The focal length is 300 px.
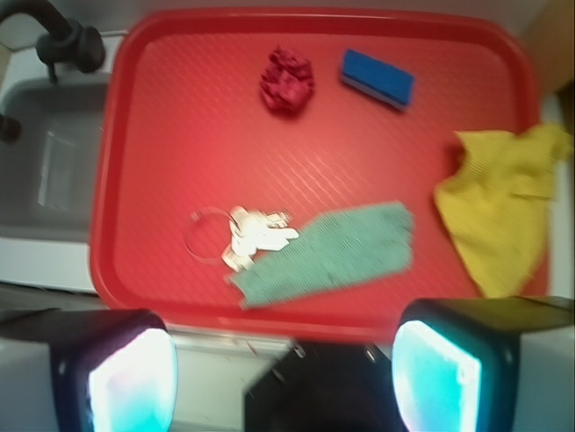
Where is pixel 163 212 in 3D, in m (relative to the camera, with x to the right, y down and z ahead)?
(-0.114, -0.008, 0.306)

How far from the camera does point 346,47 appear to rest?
0.31 metres

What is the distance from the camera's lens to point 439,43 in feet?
0.99

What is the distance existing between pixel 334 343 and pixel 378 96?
24.5 cm

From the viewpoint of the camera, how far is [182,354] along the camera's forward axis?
30.1 cm

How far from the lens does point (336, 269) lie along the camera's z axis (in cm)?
28.3

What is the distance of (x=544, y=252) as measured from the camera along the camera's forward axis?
26.2cm

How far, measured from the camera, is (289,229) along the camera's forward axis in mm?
292

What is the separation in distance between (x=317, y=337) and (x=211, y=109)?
25.2 centimetres

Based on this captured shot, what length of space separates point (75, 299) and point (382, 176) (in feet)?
1.18

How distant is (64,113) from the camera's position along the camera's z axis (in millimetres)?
345

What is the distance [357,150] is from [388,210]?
67mm

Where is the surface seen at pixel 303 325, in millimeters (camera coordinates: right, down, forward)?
(28, 98, 275)

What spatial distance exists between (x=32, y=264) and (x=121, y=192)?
0.490 feet

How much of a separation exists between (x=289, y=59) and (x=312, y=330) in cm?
26.3

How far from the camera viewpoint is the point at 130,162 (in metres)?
0.31

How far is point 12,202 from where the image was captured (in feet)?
1.12

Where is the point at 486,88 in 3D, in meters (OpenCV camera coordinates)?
(0.225, -0.139, 0.294)
